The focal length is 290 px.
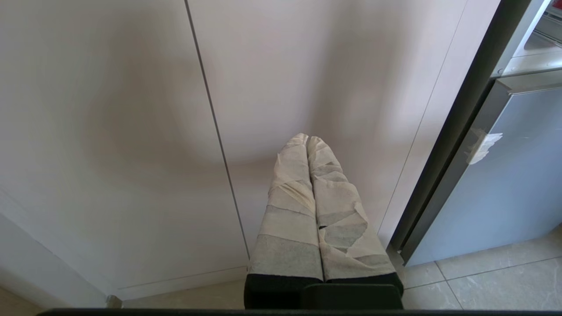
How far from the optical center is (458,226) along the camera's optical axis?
906 mm

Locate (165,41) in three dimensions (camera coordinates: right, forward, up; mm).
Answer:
(-168, 423, 173)

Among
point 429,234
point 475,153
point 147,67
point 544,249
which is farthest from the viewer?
point 544,249

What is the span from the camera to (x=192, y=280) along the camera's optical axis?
38.12 inches

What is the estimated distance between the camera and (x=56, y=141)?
493 mm

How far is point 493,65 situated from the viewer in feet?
1.861

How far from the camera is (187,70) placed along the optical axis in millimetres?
461

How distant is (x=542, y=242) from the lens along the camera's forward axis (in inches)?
45.09

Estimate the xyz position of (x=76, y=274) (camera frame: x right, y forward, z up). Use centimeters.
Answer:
(-54.3, 76.6, -30.5)

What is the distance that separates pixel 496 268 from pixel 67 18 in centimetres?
143.4

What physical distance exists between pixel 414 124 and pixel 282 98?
32.8cm

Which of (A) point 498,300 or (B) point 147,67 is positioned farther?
(A) point 498,300

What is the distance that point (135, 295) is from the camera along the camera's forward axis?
952 millimetres

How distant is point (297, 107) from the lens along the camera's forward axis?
0.554 meters

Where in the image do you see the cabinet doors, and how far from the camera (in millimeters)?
(131, 132), 516 millimeters

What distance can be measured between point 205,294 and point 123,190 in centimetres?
57.3

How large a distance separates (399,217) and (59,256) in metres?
0.976

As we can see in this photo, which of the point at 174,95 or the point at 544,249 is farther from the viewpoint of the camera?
the point at 544,249
